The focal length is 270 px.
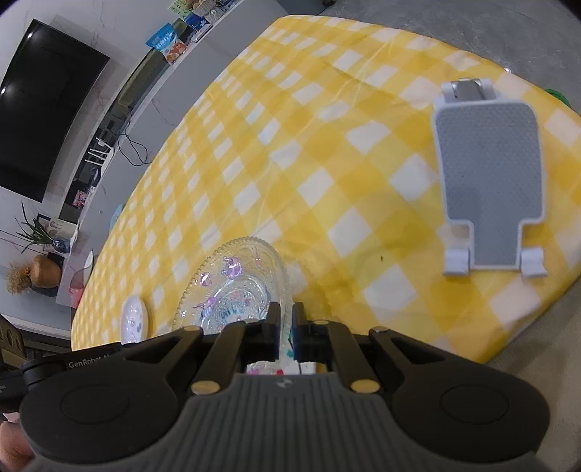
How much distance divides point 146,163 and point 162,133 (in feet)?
0.791

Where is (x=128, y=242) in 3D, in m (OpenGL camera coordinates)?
(-0.324, 0.004, -0.491)

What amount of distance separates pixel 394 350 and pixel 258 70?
1.438 ft

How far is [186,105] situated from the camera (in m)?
1.452

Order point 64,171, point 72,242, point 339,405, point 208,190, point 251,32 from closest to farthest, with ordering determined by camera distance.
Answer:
point 339,405, point 208,190, point 251,32, point 64,171, point 72,242

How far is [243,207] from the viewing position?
28.7 centimetres

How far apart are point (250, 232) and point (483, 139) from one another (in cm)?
21.7

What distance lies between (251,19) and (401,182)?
5.401ft

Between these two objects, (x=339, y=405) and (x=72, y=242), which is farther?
(x=72, y=242)

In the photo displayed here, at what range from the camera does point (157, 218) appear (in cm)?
42.3

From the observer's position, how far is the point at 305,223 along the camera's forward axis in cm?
23.0

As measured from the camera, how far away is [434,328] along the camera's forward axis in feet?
0.475

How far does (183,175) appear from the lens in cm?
40.4

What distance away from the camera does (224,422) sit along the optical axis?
0.144 feet

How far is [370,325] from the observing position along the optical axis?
0.172 metres

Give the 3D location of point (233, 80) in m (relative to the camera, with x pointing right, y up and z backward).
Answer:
(-0.095, 0.292, -0.416)

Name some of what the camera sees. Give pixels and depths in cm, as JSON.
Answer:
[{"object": "small white plate", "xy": [134, 320], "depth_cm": 38.0}]

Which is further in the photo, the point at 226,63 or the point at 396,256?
the point at 226,63
